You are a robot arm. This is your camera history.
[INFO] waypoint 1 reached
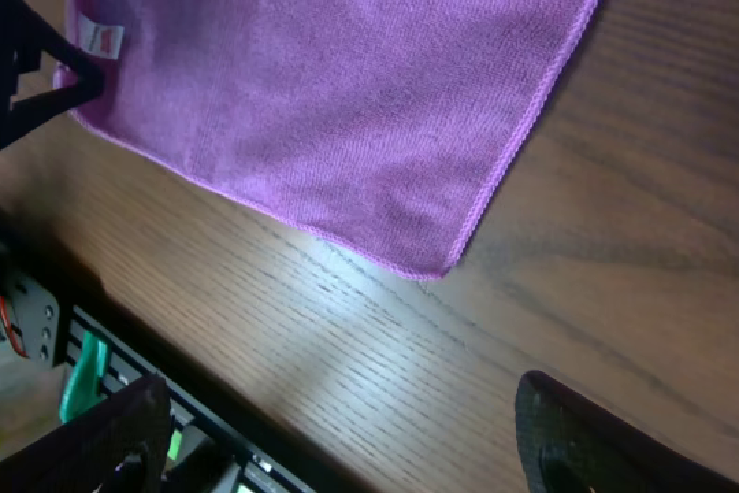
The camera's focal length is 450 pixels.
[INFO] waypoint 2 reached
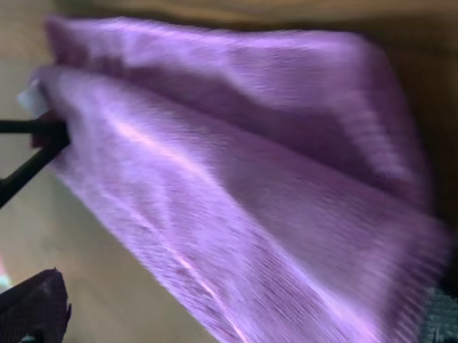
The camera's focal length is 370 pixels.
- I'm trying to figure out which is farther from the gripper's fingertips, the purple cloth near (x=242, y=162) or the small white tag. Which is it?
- the small white tag
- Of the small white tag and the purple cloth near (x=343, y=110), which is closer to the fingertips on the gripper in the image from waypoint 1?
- the purple cloth
